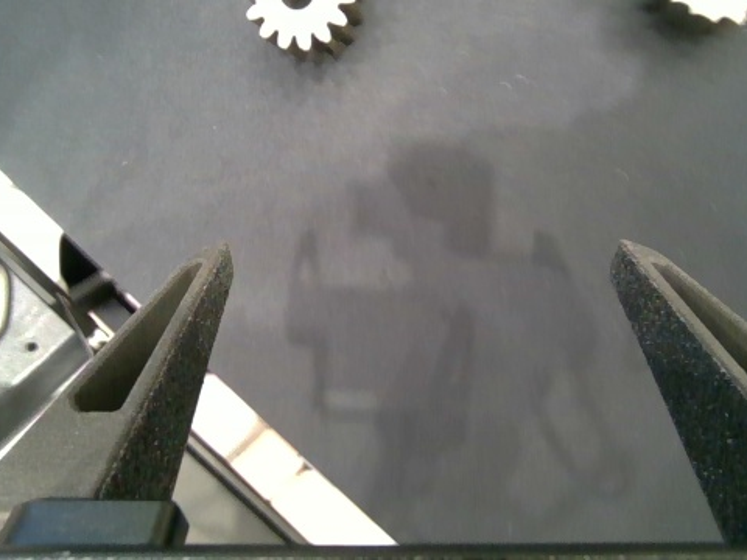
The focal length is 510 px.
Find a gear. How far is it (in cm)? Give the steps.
Position in the image: (304, 24)
Edge pixels: (260, 28), (349, 28)
Size in the image = 349 - 260 = 89 px
Real size ≈ 3.3 cm
Distance = focal length × real size / size in the image = 510 × 3.3 / 89 = 18.9 cm
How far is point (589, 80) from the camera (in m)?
0.197
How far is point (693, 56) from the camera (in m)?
0.191
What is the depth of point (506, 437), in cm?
23.4
